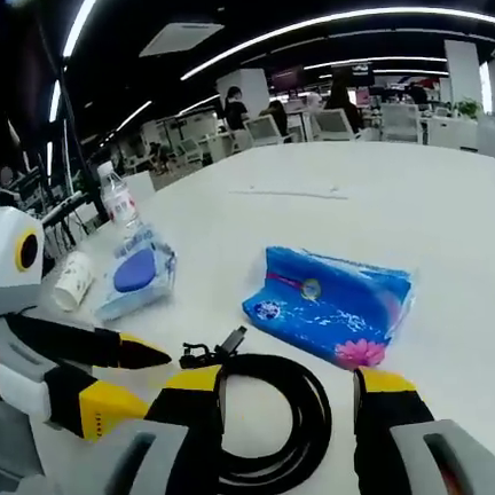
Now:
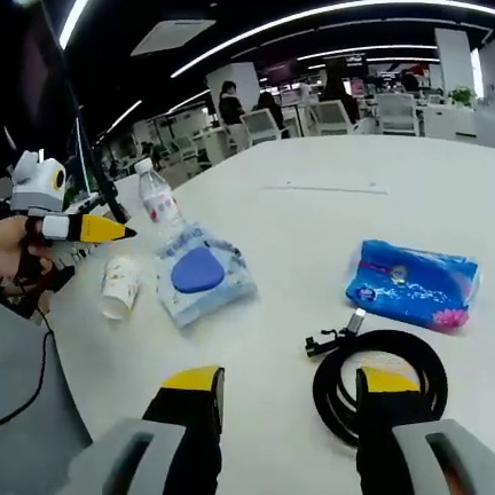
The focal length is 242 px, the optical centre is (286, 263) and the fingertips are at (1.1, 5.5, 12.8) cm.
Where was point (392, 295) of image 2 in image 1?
[297, 314]
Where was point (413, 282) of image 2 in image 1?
[326, 301]
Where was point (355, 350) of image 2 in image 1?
[231, 371]
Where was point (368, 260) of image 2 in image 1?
[276, 271]
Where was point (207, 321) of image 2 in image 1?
[126, 320]
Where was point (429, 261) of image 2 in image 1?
[348, 276]
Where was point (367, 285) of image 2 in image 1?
[271, 300]
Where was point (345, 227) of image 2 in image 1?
[289, 233]
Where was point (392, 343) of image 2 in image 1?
[270, 371]
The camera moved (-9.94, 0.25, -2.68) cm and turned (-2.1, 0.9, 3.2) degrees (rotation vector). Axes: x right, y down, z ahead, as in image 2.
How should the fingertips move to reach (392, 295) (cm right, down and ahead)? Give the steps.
Same point in image 1: (297, 314)
Lens distortion: too large to triangulate
Depth by eye ≈ 22.6 cm
Right of the camera ≈ 10.7 cm
Down from the camera ≈ 3.1 cm
Offset = (right, down, depth) - fingertips = (10.7, 3.1, 22.6) - (1.1, 5.5, 12.8) = (9.6, -2.4, 9.8) cm
Would the fingertips close on that exact spot? no
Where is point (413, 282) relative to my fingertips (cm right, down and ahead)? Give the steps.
Same point in image 1: (326, 301)
Lens distortion: too large to triangulate
Depth by eye ≈ 22.6 cm
Right of the camera ≈ 13.1 cm
Down from the camera ≈ 1.9 cm
Offset = (right, down, depth) - fingertips = (13.1, 1.9, 22.6) - (1.1, 5.5, 12.8) = (12.0, -3.6, 9.8) cm
Would the fingertips close on that exact spot? no
